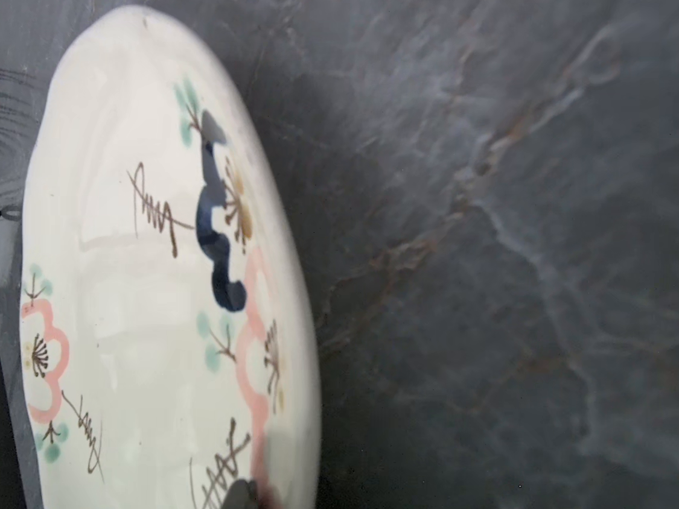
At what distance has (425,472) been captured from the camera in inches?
3.13

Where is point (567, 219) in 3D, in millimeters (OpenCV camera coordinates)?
(33, -5, 66)

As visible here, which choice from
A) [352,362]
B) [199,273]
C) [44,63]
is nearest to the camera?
[352,362]

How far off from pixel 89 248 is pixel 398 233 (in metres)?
0.140

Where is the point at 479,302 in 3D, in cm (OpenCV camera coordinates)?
(2.3, 0.8, 7.4)

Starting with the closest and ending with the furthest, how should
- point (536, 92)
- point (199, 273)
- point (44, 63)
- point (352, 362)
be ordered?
point (536, 92) → point (352, 362) → point (199, 273) → point (44, 63)

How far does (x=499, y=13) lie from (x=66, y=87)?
14.6 centimetres

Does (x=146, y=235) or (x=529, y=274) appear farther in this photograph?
(x=146, y=235)

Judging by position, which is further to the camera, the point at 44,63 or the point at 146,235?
the point at 44,63

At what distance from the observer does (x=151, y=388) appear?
5.18 inches

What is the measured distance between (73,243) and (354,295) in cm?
14.4

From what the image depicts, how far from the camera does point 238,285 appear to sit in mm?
98

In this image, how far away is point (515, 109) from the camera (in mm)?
71

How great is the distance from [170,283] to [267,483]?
2.60 inches

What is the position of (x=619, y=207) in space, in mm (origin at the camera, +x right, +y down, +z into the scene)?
(38, -6, 63)

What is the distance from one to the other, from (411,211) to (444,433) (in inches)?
1.54

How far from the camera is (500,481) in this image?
72 mm

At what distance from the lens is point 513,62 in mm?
71

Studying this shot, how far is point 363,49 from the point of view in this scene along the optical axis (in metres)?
0.088

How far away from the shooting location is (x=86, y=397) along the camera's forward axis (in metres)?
0.164

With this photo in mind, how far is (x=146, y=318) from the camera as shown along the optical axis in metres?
0.133
